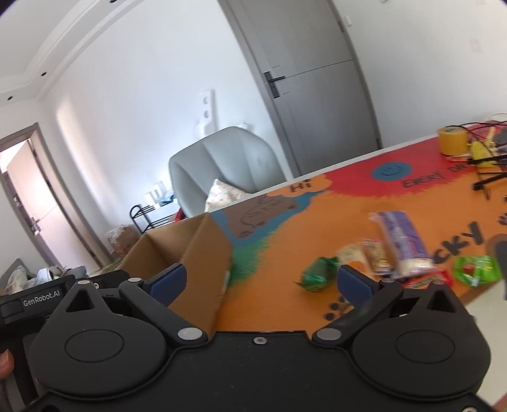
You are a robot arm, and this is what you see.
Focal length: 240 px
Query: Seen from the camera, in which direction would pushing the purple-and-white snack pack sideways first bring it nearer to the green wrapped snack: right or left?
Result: Left
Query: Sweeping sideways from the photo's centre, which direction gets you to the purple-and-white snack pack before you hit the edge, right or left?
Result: Right
